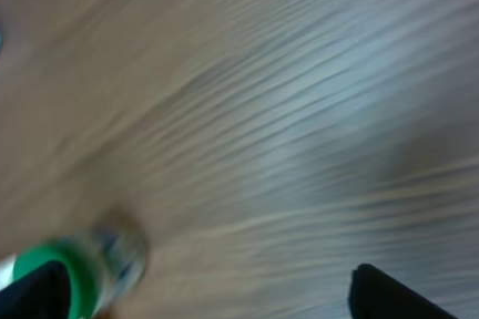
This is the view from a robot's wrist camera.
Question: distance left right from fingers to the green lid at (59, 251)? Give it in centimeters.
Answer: 10.8 centimeters left

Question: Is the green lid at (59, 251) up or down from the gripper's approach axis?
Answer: down

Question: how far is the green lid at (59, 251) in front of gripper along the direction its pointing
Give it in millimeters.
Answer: 126 millimeters

